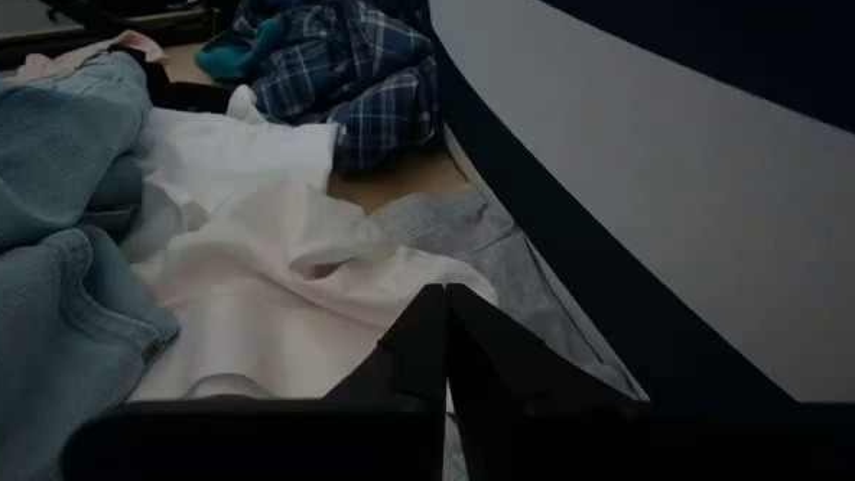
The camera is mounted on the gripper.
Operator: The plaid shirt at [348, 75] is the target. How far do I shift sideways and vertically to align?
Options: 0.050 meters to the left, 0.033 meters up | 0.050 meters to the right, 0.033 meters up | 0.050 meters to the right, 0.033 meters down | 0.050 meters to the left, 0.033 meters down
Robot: 0.050 meters to the left, 0.033 meters up
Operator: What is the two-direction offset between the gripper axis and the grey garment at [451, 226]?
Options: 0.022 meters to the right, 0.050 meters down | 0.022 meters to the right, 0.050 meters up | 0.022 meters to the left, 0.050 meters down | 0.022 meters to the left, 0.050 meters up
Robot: 0.022 meters to the right, 0.050 meters down
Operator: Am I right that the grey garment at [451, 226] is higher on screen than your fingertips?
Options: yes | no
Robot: yes
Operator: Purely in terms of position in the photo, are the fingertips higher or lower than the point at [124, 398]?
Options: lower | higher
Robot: higher
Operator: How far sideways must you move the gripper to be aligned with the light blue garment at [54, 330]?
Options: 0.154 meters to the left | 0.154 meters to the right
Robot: 0.154 meters to the left
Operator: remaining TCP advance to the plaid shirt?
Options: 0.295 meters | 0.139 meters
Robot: 0.295 meters
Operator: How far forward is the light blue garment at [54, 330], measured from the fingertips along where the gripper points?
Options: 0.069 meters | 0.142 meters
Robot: 0.069 meters
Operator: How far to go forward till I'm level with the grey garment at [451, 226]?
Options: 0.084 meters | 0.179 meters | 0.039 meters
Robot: 0.179 meters
